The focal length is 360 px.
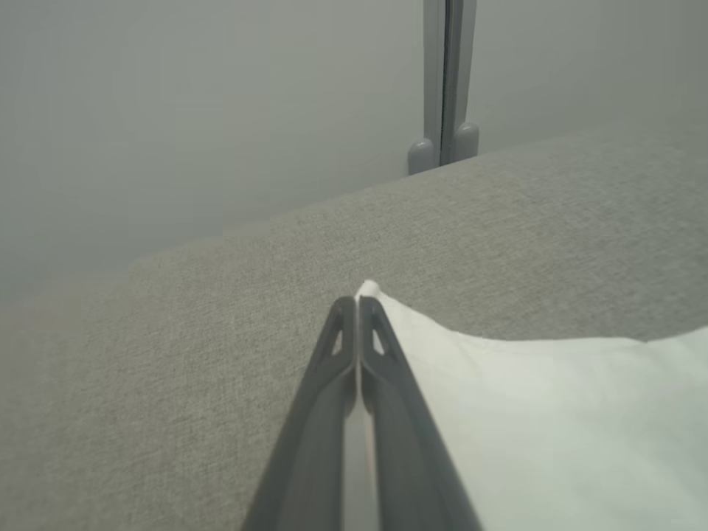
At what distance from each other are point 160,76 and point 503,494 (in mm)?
458

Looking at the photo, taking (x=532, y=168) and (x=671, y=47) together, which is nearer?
(x=532, y=168)

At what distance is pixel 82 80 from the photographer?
14.33 inches

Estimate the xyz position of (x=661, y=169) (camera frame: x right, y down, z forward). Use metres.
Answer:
(0.172, -0.054, 0.193)

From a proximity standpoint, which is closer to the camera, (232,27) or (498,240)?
(498,240)

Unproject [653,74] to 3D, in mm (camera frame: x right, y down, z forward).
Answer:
(483, -310, 557)

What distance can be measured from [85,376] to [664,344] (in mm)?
227

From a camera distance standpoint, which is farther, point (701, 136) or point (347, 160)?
point (347, 160)

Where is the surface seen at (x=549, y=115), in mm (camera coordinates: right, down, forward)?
(309, -238, 564)

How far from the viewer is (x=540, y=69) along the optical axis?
507 mm

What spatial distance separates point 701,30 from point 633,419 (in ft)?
2.454

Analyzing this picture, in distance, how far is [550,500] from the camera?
89mm

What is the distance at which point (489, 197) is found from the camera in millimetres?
199

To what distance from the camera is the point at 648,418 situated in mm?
99

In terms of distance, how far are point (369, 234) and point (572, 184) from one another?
11.6 centimetres

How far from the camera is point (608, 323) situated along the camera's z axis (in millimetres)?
127

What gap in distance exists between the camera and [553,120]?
0.572 meters

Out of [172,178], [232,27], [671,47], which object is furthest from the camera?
[671,47]

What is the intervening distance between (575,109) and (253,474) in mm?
677

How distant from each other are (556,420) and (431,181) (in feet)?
0.512

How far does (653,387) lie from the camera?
0.104 metres

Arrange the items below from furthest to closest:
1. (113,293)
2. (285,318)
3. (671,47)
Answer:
1. (671,47)
2. (113,293)
3. (285,318)

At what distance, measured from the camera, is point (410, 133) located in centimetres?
50.9
